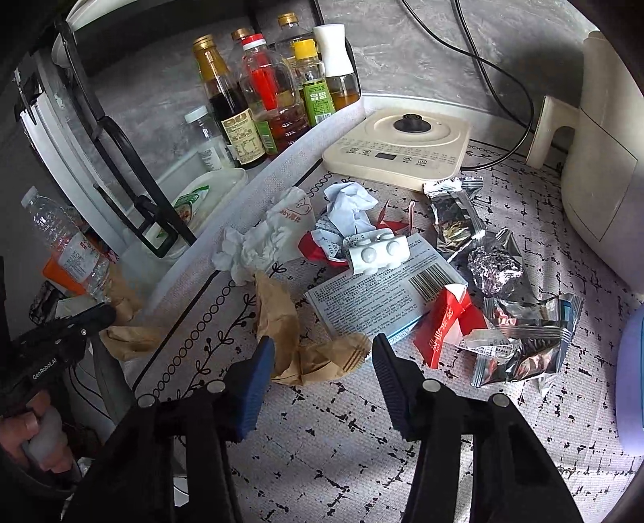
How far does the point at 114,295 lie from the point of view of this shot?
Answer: 152 mm or so.
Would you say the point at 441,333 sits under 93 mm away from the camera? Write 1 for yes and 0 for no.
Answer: 0
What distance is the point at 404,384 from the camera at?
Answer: Its depth is about 76 mm.
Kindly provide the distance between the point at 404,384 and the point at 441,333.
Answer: The distance is about 80 mm.
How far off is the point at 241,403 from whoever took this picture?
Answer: Depth: 70 mm.
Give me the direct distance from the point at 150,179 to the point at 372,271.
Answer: ~204 mm
